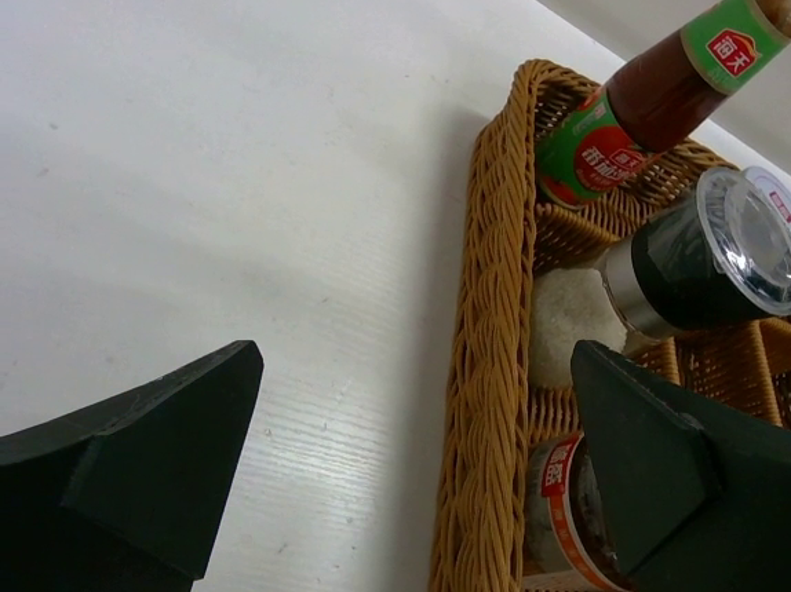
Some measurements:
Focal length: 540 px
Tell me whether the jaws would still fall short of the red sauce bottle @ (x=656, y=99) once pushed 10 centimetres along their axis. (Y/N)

Y

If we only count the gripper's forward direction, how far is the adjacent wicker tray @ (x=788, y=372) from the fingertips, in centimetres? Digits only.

12.3

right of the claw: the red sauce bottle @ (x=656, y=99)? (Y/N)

Y

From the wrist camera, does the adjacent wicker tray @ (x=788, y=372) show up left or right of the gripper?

right

